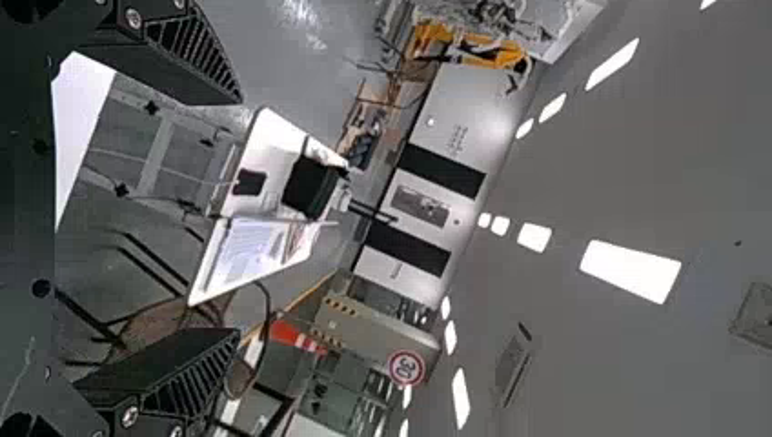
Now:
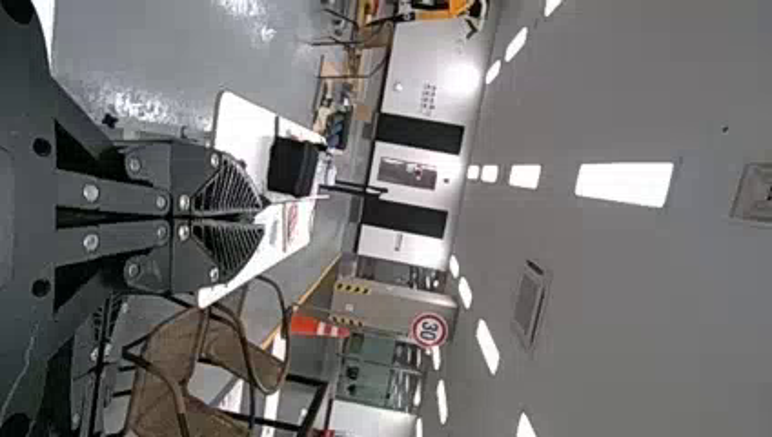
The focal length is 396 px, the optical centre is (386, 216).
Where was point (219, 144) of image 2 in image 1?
[246, 156]
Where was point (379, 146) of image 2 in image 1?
[399, 174]
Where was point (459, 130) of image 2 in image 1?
[480, 176]
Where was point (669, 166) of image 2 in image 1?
[676, 265]
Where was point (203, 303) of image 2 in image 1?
[192, 299]
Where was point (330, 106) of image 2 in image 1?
[361, 127]
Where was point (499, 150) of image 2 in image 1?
[514, 204]
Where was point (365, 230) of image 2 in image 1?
[366, 251]
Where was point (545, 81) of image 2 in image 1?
[573, 150]
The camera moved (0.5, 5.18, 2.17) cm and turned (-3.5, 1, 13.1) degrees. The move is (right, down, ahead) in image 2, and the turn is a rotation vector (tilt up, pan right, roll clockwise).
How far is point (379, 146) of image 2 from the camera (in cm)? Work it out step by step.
Same point in image 1: (399, 174)
Lens distortion: small
With the camera's turn undone = (399, 174) rotated by (3.5, -1, -13.1) degrees = (380, 148)
Disparity in y = 148 − 146 = 2 px, too small to triangulate
Estimated depth ≈ 924.7 cm
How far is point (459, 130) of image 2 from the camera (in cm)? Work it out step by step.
Same point in image 1: (480, 176)
Lens distortion: small
With the camera's turn undone = (480, 176) rotated by (3.5, -1, -13.1) degrees = (459, 132)
Disparity in y = 132 − 130 = 2 px, too small to triangulate
Estimated depth ≈ 915.4 cm
